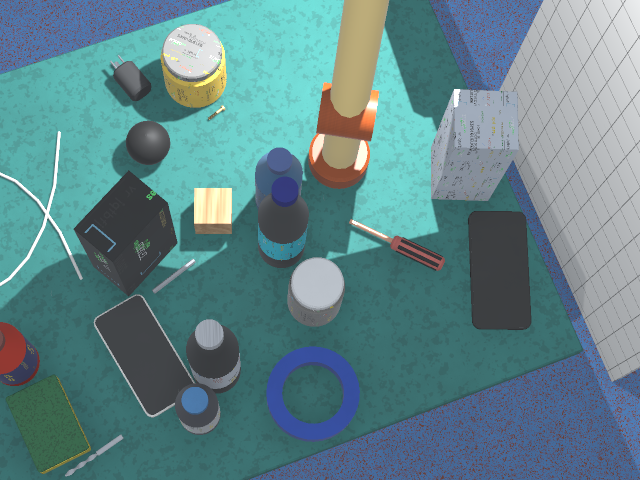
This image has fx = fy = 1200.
### At what distance from the camera does the point at (103,199) appear? A rough figure will do. Write numbers in words.
One hundred thirty-six centimetres.

### distance camera the box at pixel (127,233)
A rough figure will do. Write numbers in words.
One hundred thirty-five centimetres.

### Tell me the distance from the camera to the cube at pixel (213,210). A rough figure will do. Write numbers in words.
One hundred fifty centimetres.

### What depth would a depth sensor at the camera report for the jar at pixel (315,291)? A rough figure will do. Write numbers in words.
One hundred forty-two centimetres.

### Please tell me the depth of the bottle at pixel (198,409) as seen from the camera. A rough figure will do. Write numbers in words.
One hundred thirty-five centimetres.

### does the point at (330,146) sit further than 300 centimetres away from the lens
No.

### Looking at this photo, what's the depth of the point at (265,239)? A rough figure will do. Write numbers in words.
One hundred forty-three centimetres.

